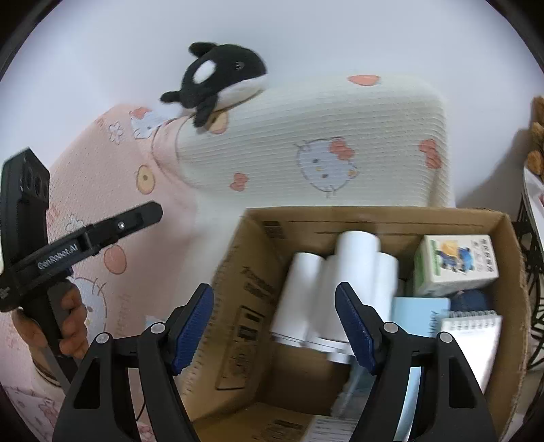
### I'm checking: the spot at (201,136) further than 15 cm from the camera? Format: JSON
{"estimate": true}

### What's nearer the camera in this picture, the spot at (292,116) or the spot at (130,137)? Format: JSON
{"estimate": "spot at (292,116)"}

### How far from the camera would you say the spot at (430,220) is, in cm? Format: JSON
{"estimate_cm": 14.9}

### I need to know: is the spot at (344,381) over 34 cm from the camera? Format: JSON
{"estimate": false}

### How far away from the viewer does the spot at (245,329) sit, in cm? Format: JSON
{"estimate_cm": 20.3}

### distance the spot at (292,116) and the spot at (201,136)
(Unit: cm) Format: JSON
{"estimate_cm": 17.3}

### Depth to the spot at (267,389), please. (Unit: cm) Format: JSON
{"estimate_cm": 23.7}

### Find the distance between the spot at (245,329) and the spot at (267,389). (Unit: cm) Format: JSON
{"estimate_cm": 13.2}

